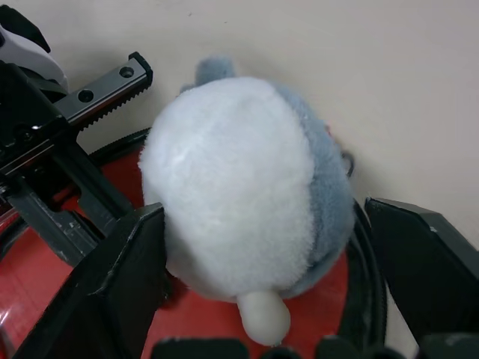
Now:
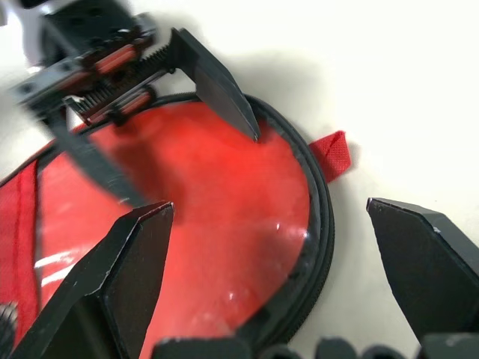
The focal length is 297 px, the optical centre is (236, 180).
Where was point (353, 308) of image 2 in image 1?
out of view
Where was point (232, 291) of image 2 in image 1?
out of view
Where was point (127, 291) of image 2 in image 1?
on the gripper
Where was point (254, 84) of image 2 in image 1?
hidden
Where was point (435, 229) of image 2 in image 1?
on the gripper
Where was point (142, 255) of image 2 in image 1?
on the gripper
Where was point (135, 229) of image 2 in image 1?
on the gripper
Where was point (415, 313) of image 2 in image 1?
on the gripper
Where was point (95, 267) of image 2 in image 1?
on the gripper
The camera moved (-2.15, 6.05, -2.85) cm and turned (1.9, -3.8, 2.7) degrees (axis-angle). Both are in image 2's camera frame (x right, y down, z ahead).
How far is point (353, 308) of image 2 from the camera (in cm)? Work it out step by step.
Same point in image 1: out of view, so can't triangulate
Depth ≈ 13.0 cm
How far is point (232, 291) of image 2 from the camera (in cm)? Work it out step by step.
Same point in image 1: out of view, so can't triangulate
Depth ≈ 13.3 cm
